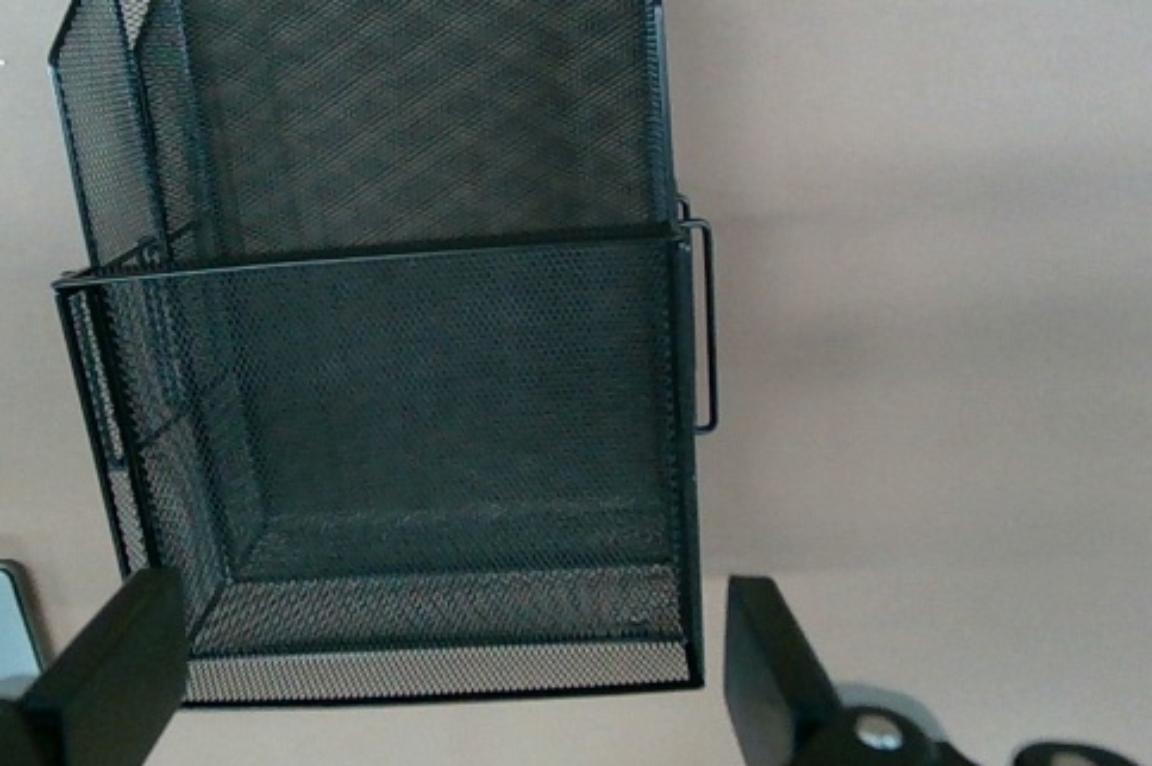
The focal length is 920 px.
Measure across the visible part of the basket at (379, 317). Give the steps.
True span ≈ 25.2 cm
Edge pixels: (64, 321), (694, 288)
Span in pixels = √((694 − 64)² + (321 − 288)²) = 631 px
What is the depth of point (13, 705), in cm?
11.2
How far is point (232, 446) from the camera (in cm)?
50.7
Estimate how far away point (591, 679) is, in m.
0.40
